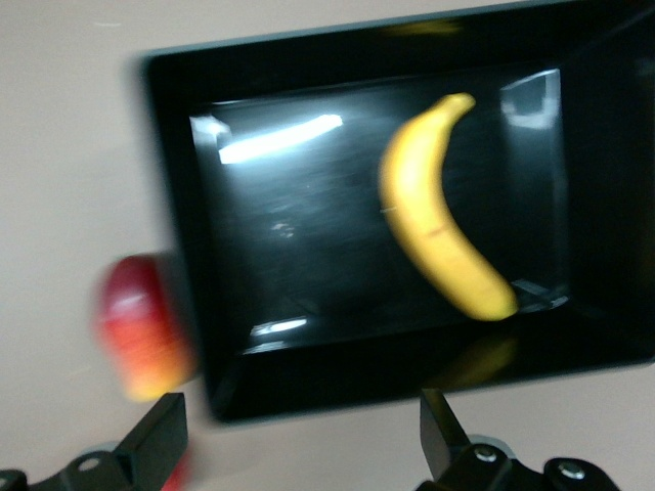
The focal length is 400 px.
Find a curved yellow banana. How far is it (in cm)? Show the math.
Position in the image: (426, 230)
Opposite edges: (420, 114), (461, 311)
Apparent size = √((461 − 420)² + (311 − 114)²) = 201 px
Actual size ≈ 17.0 cm
Depth = focal length × actual size / apparent size = 400 × 17.0 / 201 = 33.8 cm
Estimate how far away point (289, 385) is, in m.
0.303
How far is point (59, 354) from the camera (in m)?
0.357
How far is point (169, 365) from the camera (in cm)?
31.2
